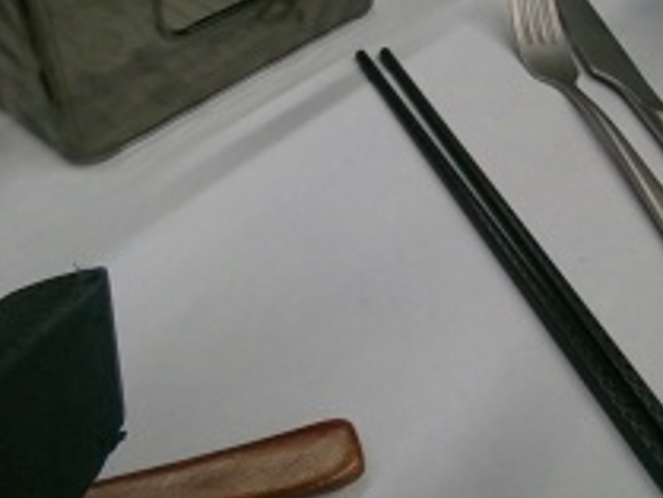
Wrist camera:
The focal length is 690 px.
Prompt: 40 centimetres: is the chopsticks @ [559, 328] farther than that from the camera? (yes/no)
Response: No.

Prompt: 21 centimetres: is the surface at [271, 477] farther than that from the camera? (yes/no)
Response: No.

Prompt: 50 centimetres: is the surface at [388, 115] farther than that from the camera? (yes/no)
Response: No.

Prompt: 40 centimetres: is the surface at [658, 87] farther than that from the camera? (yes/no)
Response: No.

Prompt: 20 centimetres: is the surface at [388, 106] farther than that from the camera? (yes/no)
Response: Yes.

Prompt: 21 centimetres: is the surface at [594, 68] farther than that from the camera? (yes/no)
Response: Yes.

